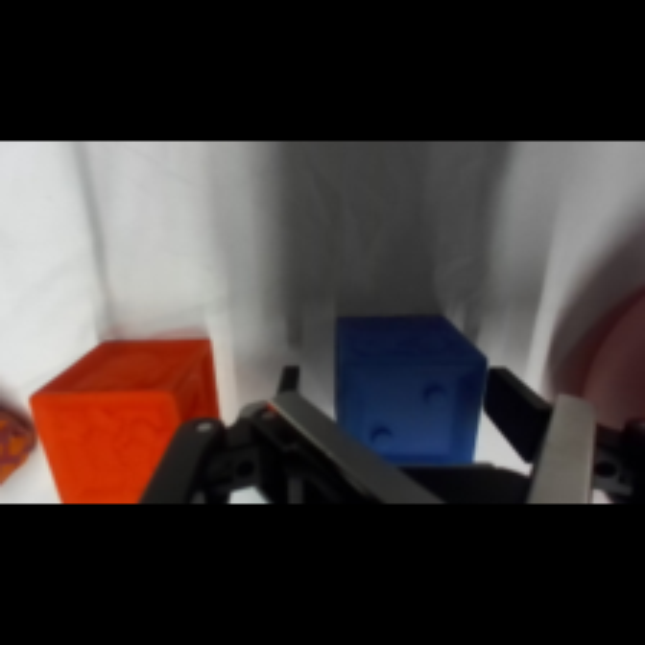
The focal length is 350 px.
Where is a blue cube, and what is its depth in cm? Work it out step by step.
Pixel: (407, 393)
Opposite edges: (335, 391), (482, 391)
Apparent size = 482 - 335 = 147 px
Physical size ≈ 5.8 cm
Distance from the camera = focal length * physical size / apparent size = 350 * 5.8 / 147 = 13.8 cm
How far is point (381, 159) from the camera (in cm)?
15.5
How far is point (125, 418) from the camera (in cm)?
13.8
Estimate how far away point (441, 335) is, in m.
0.154
